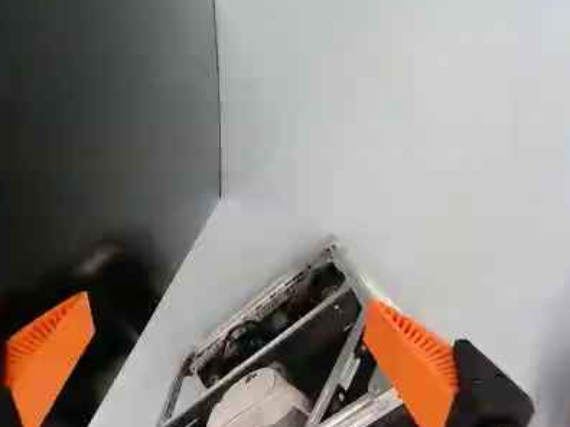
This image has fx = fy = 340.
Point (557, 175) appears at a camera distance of 37 in.
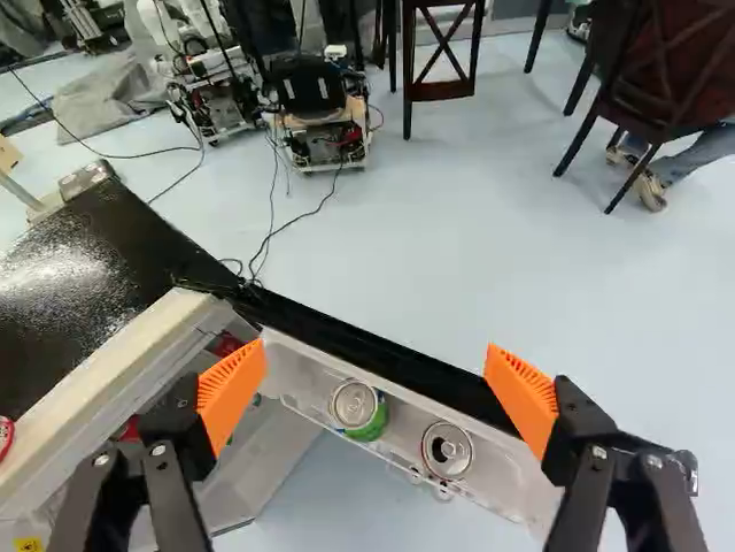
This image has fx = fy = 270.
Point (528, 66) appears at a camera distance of 86 in.
